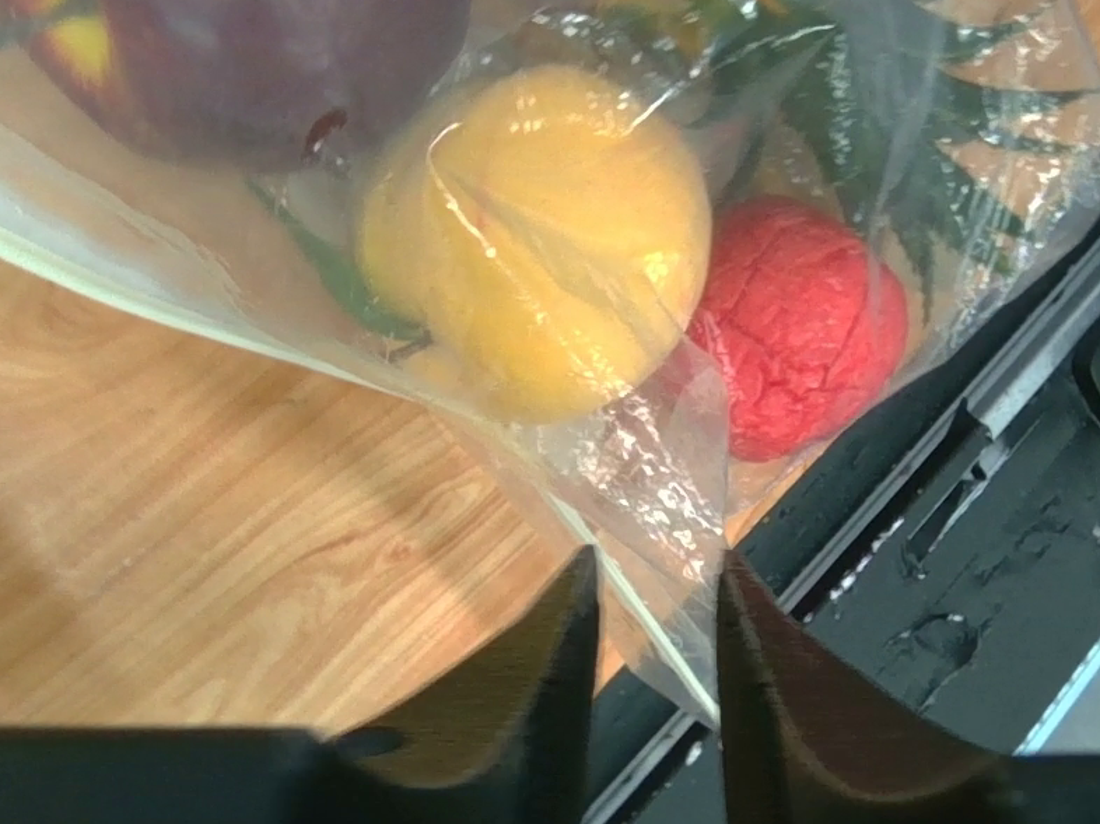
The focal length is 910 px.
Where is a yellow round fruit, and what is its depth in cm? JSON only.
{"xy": [533, 234], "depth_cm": 17.4}
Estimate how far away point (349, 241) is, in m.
0.20
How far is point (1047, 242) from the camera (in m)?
0.24
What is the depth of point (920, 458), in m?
0.33
